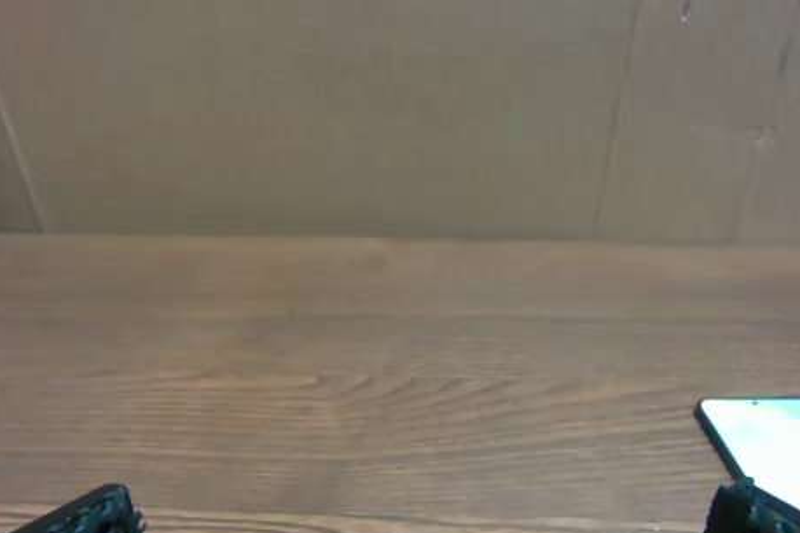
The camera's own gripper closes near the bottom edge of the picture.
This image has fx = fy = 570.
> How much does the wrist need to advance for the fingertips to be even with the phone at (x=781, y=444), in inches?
7.6 in
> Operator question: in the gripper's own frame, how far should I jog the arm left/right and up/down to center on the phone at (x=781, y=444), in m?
0.217 m to the right; 0.141 m down
